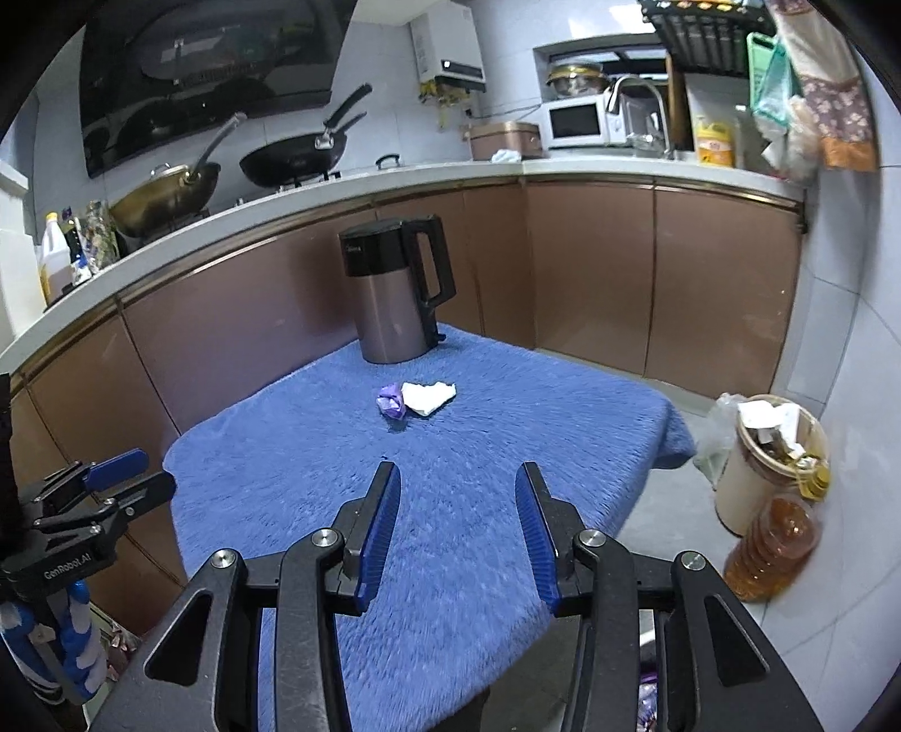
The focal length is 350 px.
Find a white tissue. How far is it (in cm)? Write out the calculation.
Location: (423, 400)
Edges: (403, 399), (450, 398)
Size in the image = √((450 − 403)² + (399 − 398)²) = 47 px
Actual size ≈ 6.4 cm
Depth = focal length × actual size ÷ size in the image = 350 × 6.4 ÷ 47 = 47.7 cm
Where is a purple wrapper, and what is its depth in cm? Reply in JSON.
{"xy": [389, 400], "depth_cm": 44.9}
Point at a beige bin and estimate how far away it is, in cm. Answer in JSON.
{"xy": [743, 504], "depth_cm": 55.2}
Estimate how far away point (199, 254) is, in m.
0.443
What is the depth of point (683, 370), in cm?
94.2
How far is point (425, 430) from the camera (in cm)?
43.4
